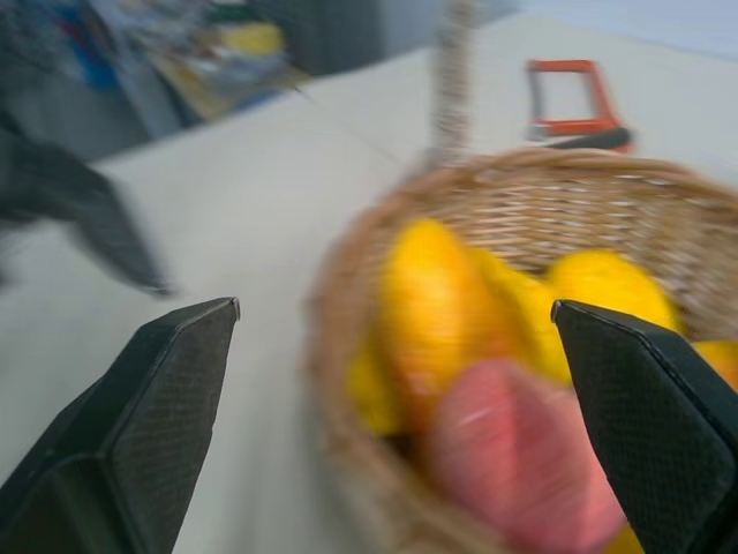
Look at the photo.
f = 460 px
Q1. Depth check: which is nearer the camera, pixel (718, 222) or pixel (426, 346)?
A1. Pixel (426, 346).

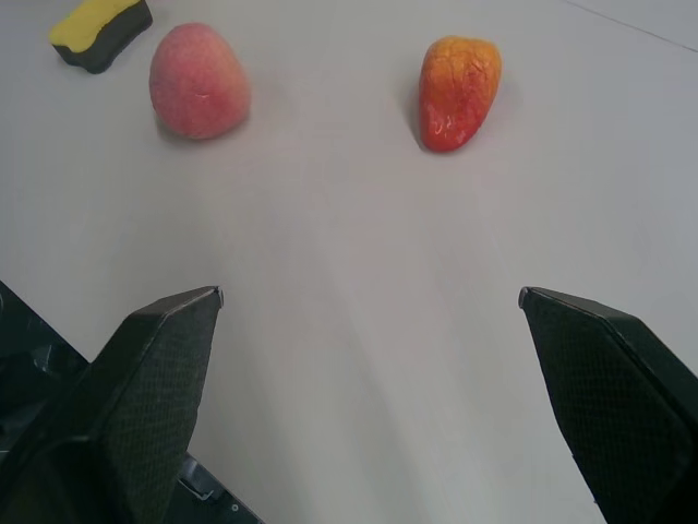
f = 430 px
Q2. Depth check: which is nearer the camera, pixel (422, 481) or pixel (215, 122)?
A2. Pixel (422, 481).

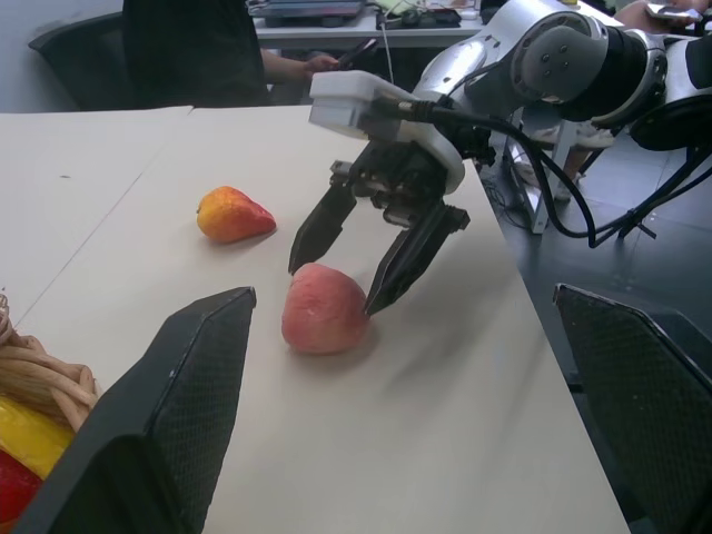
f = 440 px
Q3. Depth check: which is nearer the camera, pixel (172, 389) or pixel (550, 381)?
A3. Pixel (172, 389).

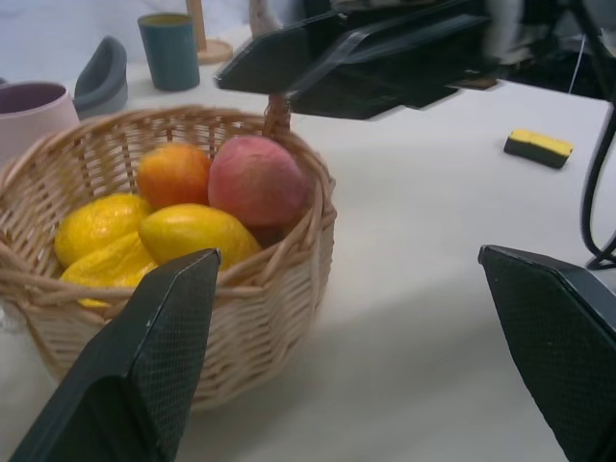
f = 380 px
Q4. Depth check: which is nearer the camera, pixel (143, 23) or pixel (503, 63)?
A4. Pixel (503, 63).

